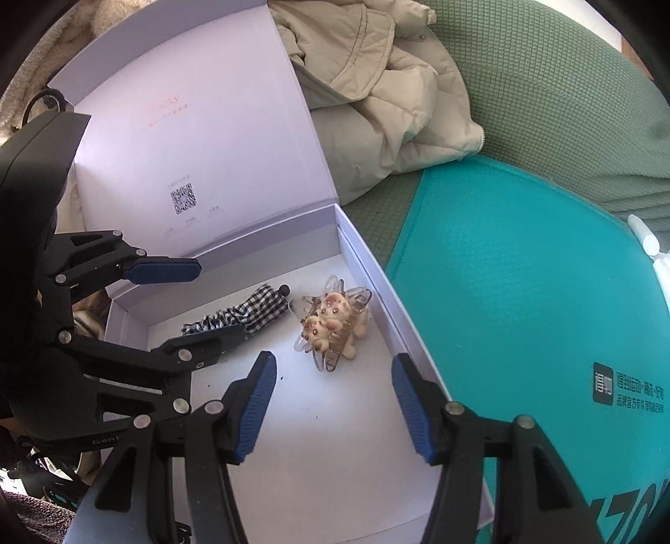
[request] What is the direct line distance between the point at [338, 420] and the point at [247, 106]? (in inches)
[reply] 9.3 in
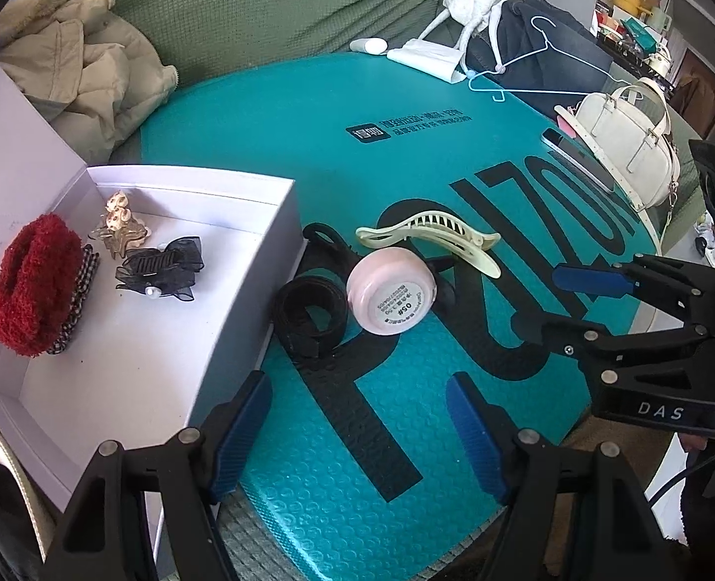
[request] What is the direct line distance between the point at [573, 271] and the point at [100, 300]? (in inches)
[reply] 13.6 in
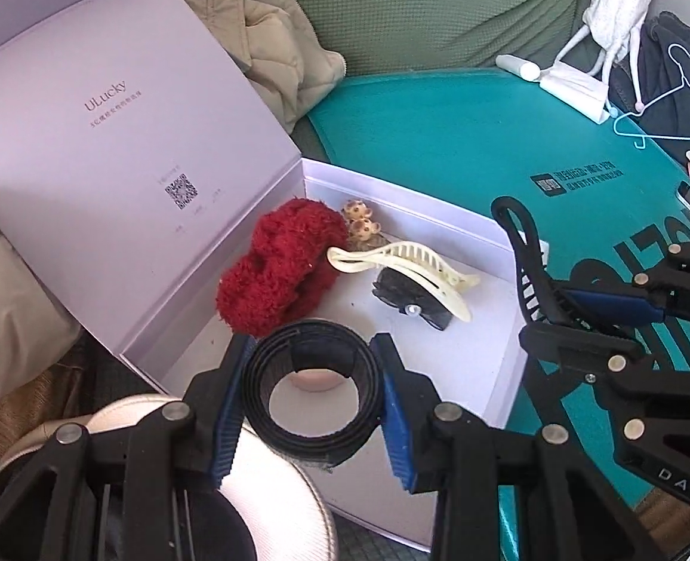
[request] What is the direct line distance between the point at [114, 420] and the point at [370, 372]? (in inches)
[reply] 5.7 in
